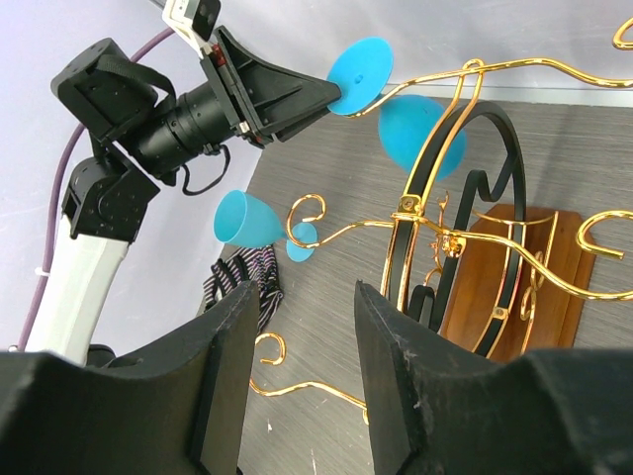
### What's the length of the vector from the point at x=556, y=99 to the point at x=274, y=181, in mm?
Roughly 506 millimetres.

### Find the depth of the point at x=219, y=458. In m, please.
It's roughly 0.086 metres from the lens.

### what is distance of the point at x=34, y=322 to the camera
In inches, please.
It's roughly 16.1 inches from the lens.

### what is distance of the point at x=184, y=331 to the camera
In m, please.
Somewhere near 0.094 metres.

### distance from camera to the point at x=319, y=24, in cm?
Estimated at 58.7 centimetres.

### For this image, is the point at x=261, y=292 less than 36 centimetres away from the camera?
No.

